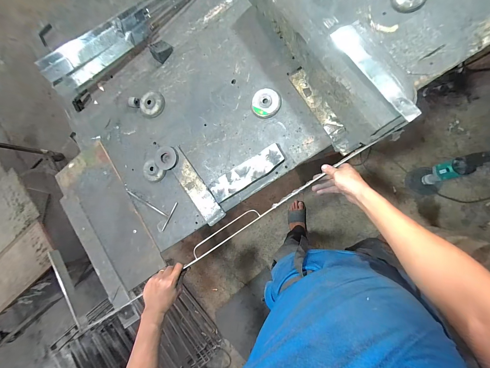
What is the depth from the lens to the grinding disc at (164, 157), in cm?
65.2
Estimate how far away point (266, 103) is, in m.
0.605
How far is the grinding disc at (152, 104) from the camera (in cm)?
68.4
